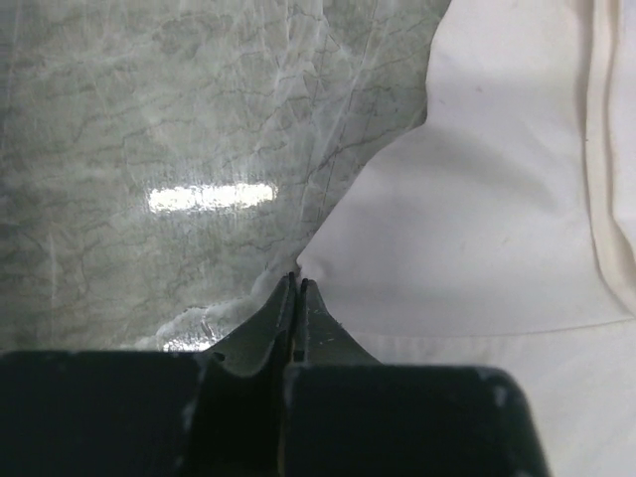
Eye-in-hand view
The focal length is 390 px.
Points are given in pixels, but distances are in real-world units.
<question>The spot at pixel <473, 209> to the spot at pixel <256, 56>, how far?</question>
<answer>Roughly 99mm.</answer>
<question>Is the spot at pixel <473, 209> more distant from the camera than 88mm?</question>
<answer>Yes.</answer>
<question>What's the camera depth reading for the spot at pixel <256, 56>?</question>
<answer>Roughly 140mm.</answer>
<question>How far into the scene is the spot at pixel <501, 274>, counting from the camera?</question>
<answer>Roughly 155mm.</answer>
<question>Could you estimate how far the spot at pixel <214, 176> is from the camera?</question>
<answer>Roughly 146mm.</answer>
